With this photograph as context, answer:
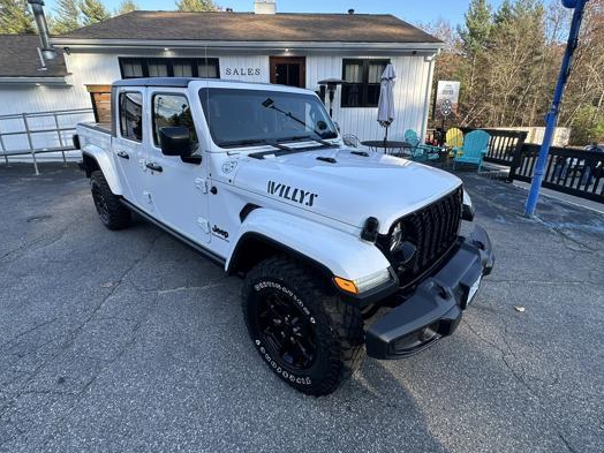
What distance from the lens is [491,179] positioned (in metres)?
8.09

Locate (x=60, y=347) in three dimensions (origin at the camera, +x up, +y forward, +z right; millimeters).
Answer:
(-933, 2469, -1877)

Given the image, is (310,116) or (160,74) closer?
(310,116)

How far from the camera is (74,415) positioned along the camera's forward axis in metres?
1.92

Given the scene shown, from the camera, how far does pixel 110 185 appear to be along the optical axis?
13.0ft

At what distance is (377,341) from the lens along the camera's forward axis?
155 cm

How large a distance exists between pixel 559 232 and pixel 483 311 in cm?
310

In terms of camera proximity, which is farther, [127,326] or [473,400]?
[127,326]

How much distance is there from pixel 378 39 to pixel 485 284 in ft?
28.5

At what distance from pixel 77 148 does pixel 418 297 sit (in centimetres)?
566

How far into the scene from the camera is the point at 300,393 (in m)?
2.10

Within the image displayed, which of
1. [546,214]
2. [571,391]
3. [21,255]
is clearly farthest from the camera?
[546,214]

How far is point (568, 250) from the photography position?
4.30 m

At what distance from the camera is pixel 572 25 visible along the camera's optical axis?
449cm

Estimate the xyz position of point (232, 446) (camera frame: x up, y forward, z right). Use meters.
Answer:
(-1.20, 1.76, -0.38)

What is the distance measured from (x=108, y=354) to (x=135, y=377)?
38 centimetres

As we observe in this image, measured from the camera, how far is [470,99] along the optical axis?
970 inches

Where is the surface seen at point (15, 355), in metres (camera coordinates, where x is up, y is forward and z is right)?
(-0.96, 2.39, -2.15)

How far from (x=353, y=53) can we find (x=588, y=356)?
9637 millimetres

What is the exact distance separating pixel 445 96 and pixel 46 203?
14830 millimetres

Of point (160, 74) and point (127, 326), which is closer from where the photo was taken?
point (127, 326)

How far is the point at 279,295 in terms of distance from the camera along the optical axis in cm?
201

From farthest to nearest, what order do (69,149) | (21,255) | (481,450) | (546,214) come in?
(69,149) > (546,214) > (21,255) > (481,450)
